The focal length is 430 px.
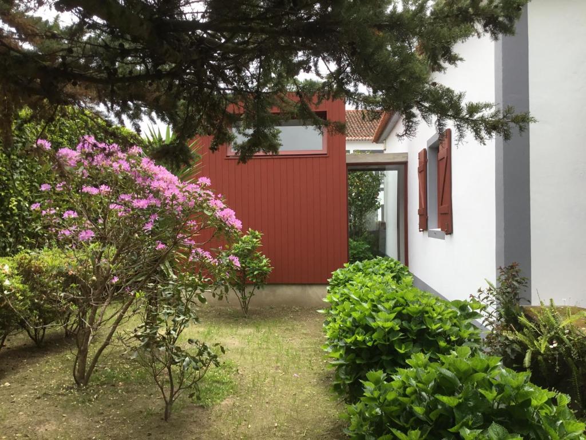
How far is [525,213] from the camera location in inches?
154

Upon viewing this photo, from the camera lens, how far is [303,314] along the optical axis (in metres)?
6.95

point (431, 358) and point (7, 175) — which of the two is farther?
point (7, 175)

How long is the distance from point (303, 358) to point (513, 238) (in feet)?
7.81

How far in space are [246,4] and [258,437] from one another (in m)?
2.57

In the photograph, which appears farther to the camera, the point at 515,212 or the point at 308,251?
the point at 308,251

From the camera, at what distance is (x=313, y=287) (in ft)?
25.0

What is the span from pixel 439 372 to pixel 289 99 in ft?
6.68

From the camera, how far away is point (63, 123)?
18.2ft

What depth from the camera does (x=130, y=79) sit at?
2250mm

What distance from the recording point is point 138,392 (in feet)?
11.5

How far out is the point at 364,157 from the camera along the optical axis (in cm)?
855

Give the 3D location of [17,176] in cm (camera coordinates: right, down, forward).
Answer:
(-308, -48, 480)

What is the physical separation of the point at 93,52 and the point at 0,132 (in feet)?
2.30

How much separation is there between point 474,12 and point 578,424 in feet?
5.43

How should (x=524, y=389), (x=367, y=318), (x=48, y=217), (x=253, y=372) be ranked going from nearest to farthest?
(x=524, y=389)
(x=367, y=318)
(x=48, y=217)
(x=253, y=372)

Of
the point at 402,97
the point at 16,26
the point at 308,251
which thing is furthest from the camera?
the point at 308,251

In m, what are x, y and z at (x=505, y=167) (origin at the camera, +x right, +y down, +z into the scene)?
(1.96, -0.49, 3.97)

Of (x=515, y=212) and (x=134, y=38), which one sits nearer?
(x=134, y=38)

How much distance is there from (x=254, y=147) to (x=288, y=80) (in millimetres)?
477

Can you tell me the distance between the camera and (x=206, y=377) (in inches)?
152

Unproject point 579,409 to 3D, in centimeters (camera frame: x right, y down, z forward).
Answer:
(172, 113, 257)

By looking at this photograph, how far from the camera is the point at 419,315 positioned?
2.65m
